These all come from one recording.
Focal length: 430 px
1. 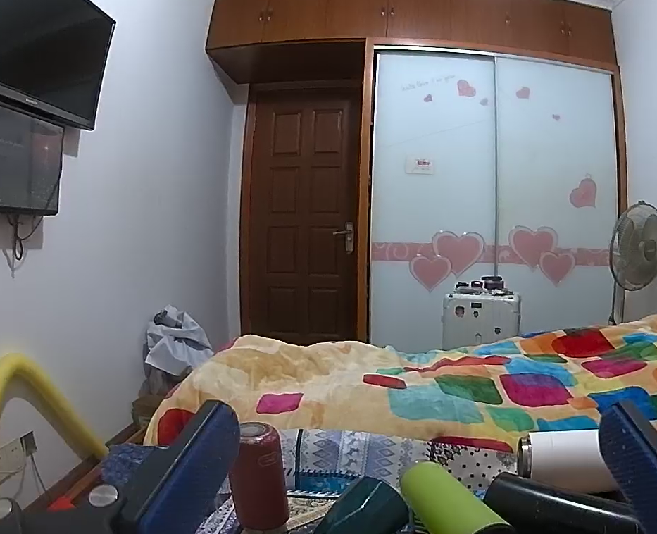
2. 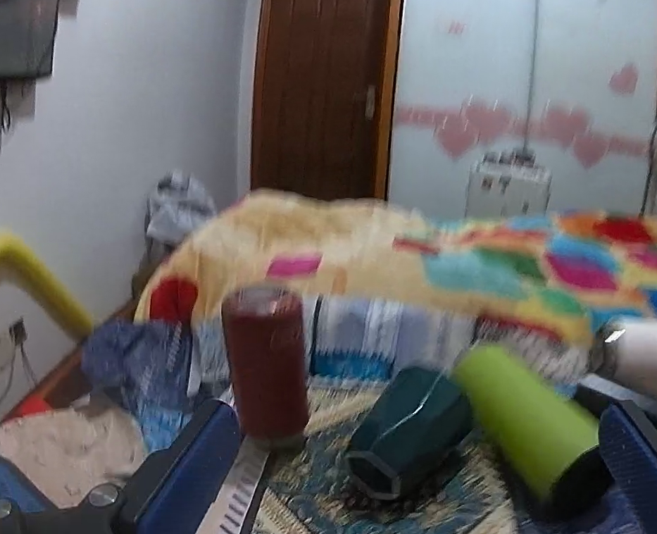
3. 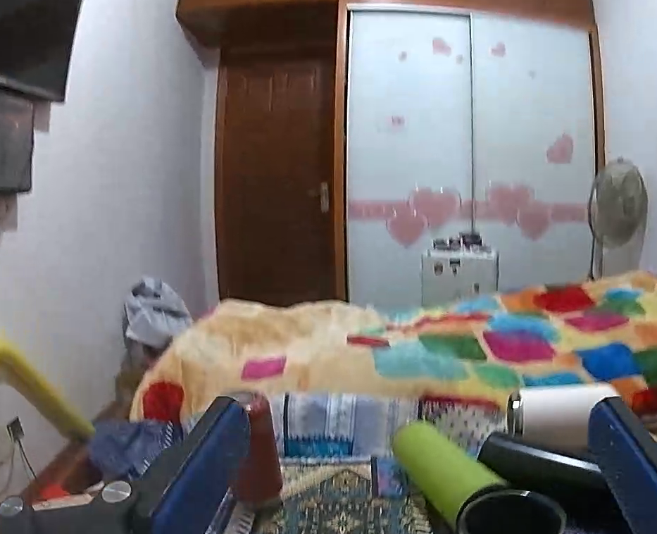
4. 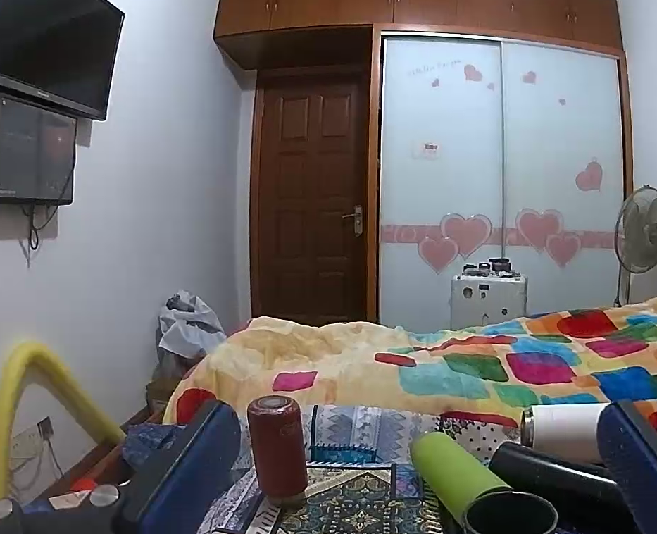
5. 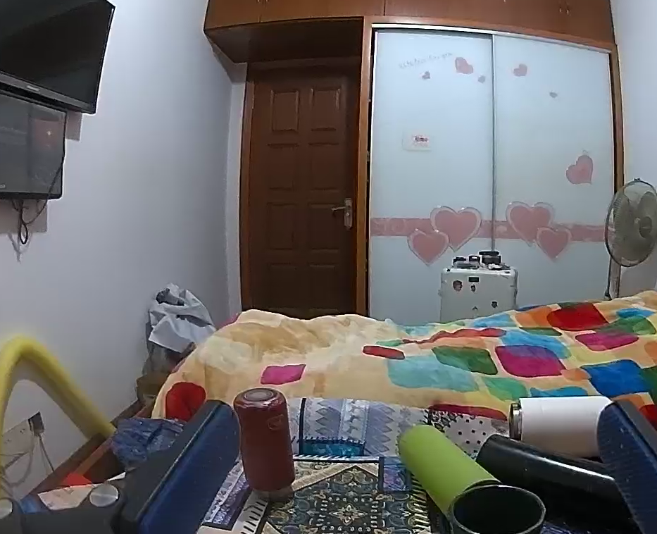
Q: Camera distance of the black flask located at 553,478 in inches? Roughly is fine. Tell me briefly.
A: Around 14 inches.
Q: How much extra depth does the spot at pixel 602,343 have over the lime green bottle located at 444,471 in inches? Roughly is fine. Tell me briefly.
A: Just about 23 inches.
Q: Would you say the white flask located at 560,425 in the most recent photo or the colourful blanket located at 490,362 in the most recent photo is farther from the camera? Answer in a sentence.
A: The colourful blanket is deeper.
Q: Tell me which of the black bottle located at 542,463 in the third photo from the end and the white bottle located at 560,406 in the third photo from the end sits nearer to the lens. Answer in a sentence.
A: The black bottle sits closer.
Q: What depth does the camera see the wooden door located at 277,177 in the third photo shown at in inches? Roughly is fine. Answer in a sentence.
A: The wooden door located at 277,177 in the third photo shown sits about 115 inches away.
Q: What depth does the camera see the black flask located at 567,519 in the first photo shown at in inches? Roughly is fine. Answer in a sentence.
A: It's roughly 12 inches from the lens.
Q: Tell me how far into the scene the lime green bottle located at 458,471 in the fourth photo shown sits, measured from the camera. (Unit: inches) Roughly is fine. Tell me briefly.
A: 16 inches or so.
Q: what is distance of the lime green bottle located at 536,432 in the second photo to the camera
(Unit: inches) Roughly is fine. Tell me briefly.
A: Roughly 10 inches from the viewpoint.
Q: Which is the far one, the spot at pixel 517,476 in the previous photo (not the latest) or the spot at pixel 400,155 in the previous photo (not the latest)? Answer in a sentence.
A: The spot at pixel 400,155 in the previous photo (not the latest) is more distant.
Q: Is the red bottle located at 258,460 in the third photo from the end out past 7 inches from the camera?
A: yep
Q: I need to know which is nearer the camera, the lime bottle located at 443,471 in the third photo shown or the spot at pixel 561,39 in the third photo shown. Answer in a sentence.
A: The closer one is the lime bottle located at 443,471 in the third photo shown.
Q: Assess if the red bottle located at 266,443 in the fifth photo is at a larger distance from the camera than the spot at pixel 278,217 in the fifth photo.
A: nope
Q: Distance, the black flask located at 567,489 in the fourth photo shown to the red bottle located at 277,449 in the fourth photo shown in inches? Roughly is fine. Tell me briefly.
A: Just about 12 inches.
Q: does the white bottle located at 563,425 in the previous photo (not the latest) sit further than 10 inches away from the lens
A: yep
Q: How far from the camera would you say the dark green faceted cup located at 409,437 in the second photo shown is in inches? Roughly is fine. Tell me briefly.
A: 10 inches from the camera.
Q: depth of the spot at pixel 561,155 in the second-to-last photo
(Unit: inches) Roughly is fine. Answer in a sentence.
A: The spot at pixel 561,155 in the second-to-last photo sits about 84 inches away.
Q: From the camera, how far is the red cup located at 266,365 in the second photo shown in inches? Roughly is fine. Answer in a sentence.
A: The camera is 12 inches from the red cup located at 266,365 in the second photo shown.
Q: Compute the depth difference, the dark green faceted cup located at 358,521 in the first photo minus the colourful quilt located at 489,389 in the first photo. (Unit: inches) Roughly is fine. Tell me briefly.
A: About -21 inches.
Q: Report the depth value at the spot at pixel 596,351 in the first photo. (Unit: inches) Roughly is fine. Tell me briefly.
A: Looks like 42 inches.
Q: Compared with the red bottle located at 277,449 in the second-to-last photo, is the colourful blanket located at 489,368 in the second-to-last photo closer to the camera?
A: nope
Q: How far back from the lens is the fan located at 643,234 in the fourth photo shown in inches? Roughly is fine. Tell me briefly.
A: Close to 64 inches.
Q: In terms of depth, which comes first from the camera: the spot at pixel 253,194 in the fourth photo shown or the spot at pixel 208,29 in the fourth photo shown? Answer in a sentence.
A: That would be the spot at pixel 208,29 in the fourth photo shown.
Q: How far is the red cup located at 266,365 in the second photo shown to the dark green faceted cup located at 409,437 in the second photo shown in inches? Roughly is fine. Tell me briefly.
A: Just about 4 inches.
